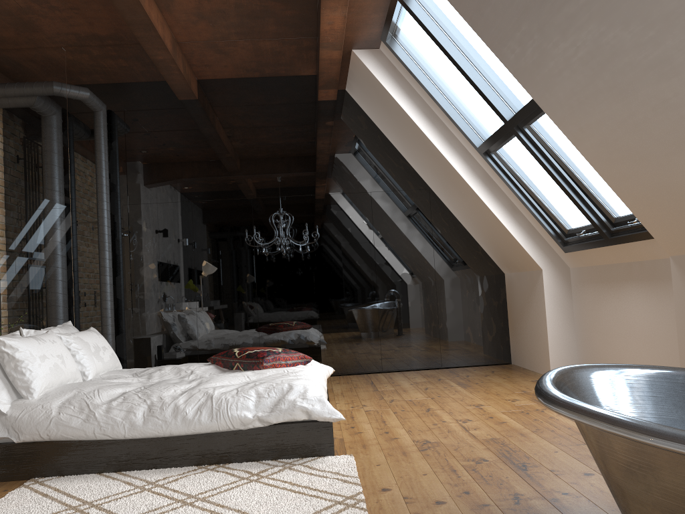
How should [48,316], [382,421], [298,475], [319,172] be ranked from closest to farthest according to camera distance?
[298,475] → [382,421] → [48,316] → [319,172]

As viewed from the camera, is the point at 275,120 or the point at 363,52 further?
the point at 275,120

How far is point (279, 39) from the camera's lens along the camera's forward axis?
571 centimetres

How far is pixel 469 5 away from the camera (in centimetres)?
345

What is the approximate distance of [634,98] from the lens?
112 inches

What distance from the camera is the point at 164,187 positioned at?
652 centimetres

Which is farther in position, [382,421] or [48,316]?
[48,316]

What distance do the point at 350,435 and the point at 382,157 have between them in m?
3.70

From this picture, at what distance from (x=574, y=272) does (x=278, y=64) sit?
12.1ft

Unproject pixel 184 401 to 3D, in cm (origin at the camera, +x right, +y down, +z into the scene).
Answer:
(-88, 81, 332)

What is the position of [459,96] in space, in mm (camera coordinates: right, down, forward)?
(1004, -1371, 5075)

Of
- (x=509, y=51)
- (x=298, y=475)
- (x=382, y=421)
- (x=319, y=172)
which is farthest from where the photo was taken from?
(x=319, y=172)

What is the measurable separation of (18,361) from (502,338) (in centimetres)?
487

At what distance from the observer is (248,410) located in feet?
10.7

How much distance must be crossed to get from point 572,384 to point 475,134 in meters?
3.71

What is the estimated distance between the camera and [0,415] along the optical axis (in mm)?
3250

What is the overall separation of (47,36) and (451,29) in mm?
3549

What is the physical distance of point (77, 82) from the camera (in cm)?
649

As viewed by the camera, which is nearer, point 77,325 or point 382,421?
point 382,421

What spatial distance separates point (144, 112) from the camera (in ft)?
21.5

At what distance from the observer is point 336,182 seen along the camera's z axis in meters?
6.62

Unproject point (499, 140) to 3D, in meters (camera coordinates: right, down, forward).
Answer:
(1.31, -0.97, 4.95)

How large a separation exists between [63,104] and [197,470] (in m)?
3.96
